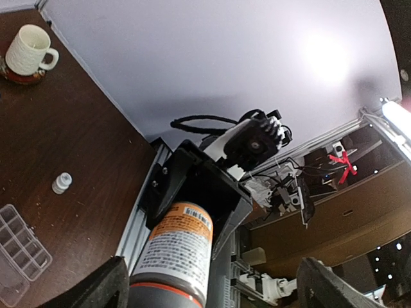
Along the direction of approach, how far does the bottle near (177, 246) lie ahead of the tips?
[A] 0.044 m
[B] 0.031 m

B

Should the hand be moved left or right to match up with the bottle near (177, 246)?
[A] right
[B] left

B

